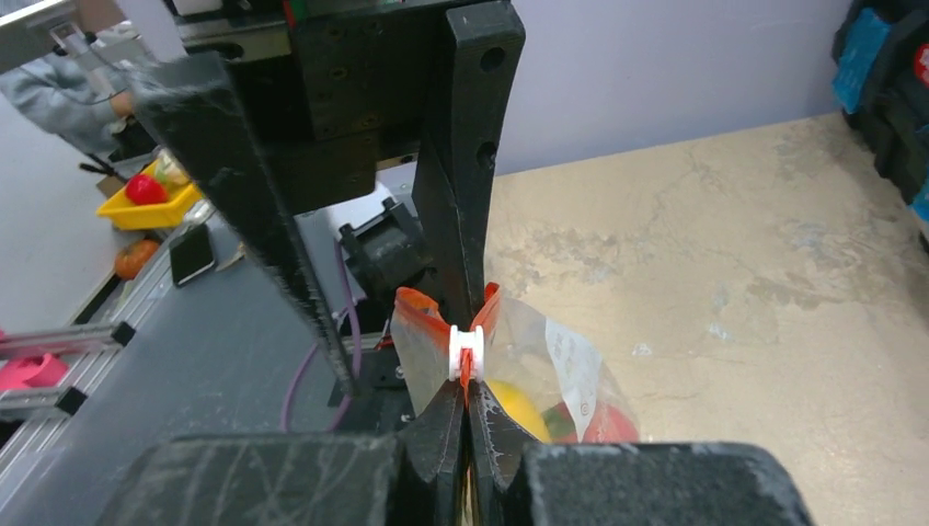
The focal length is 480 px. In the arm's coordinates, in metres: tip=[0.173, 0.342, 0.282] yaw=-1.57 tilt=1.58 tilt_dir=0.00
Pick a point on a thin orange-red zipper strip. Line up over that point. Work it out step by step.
Thin orange-red zipper strip: at (466, 374)
Where the gripper would land: (465, 386)
Gap right in the picture ≈ 0.004 m
Gap up in the picture ≈ -0.006 m (measured parallel to the ground, though from here the point appears above the landing spot)
Picture right, in the arm's axes = (cos(yaw), sin(yaw)) = (cos(-1.57), sin(-1.57)) = (0.001, -1.000)
Picture up, in the arm's axes = (-sin(yaw), cos(yaw)) = (1.000, 0.001)
Move = gap right × picture right + gap up × picture up = 0.004 × (0.001, -1.000) + (-0.006) × (1.000, 0.001) = (-0.006, -0.004) m
New position = tip + move = (0.173, 0.342) + (-0.006, -0.004) = (0.167, 0.338) m
Distance to move = √((-0.006)² + (-0.004)²) = 0.007 m
Lined up already (within 0.02 m)? 0.007 < 0.02, so yes
